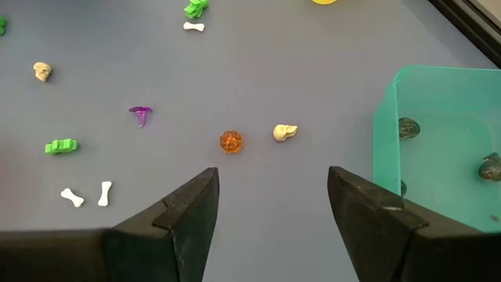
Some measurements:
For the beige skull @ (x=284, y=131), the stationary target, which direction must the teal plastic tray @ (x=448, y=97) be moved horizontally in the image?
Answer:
left
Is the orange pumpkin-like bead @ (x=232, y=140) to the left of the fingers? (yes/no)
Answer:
yes
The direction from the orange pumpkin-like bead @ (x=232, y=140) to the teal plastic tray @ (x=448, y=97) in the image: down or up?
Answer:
up
